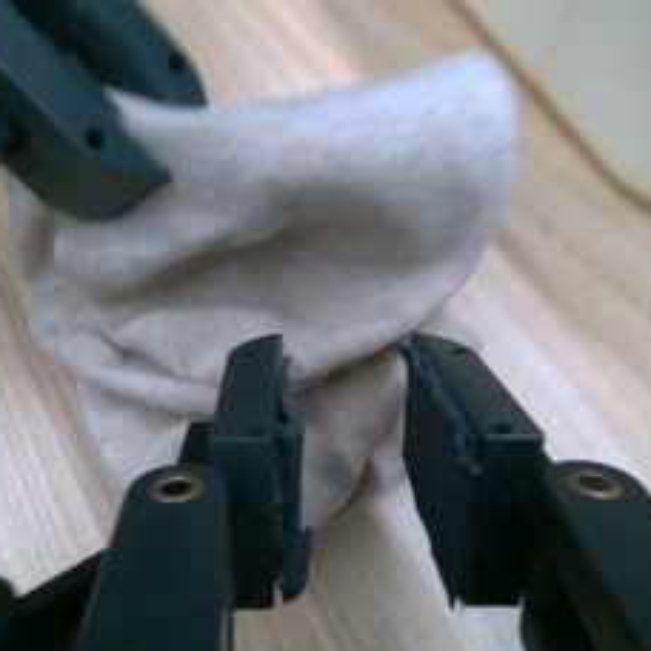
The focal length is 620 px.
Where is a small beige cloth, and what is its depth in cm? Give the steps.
Position in the image: (312, 232)
Opposite edges: (34, 331), (460, 280)
Span in pixels = sqrt((460 - 34)^2 + (331 - 280)^2) = 429 px
True span ≈ 7.4 cm
Distance from the camera = focal length * true span / span in pixels = 620 * 7.4 / 429 = 10.7 cm
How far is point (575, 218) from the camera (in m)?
0.16
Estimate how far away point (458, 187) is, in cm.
9.5
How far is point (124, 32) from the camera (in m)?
0.09
